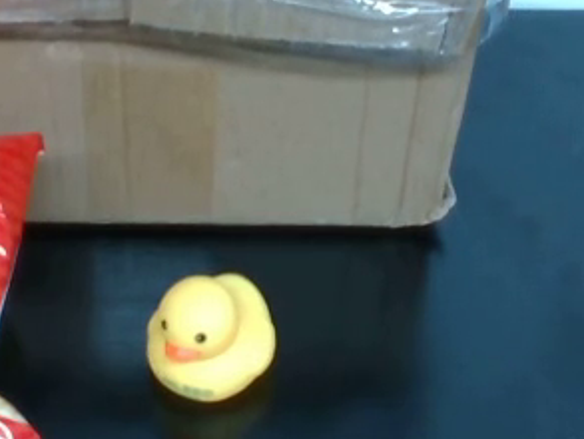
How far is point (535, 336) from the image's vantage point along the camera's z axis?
0.480 metres

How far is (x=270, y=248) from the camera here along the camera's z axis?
510 millimetres

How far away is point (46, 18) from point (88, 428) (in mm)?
148

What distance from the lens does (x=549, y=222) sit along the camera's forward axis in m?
0.538

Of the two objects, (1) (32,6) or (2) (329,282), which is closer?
(1) (32,6)

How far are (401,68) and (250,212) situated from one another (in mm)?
95

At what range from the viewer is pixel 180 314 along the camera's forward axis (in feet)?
1.380

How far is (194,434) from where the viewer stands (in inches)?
16.77

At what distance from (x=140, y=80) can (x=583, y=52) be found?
0.287 m

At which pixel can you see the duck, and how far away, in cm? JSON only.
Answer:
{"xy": [212, 336], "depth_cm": 42.1}

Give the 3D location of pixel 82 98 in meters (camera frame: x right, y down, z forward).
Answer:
(-0.081, -0.047, 0.469)

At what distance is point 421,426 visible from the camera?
1.437 feet

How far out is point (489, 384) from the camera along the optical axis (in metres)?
0.457

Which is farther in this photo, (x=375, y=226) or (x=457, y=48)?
(x=375, y=226)

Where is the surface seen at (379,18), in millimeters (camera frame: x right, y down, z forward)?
(32, -73, 444)

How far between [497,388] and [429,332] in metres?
0.036

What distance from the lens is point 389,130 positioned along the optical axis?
487mm
